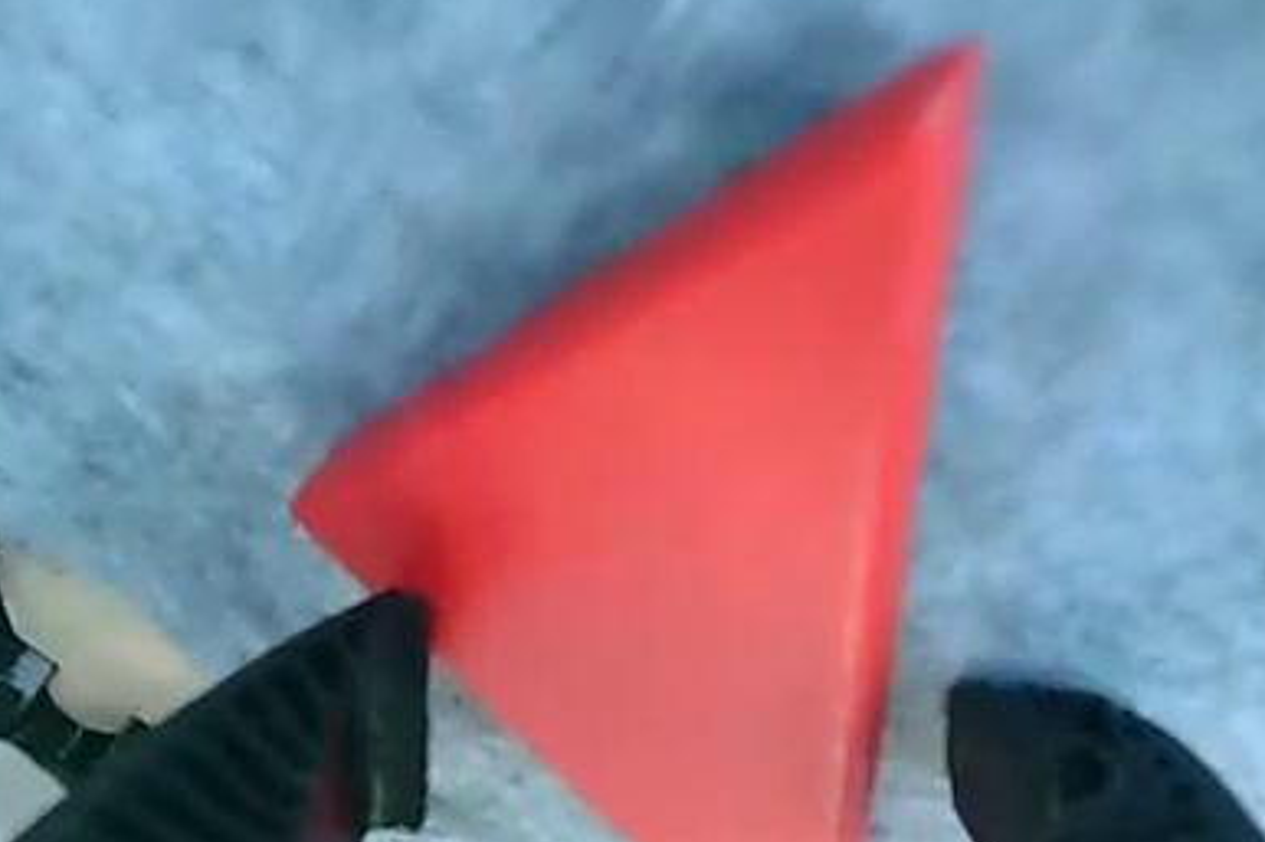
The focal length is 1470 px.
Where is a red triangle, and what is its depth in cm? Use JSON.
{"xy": [650, 509], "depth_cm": 10.7}
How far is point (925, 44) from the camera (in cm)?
8.2
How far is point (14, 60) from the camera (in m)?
0.108
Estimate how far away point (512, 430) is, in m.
0.108
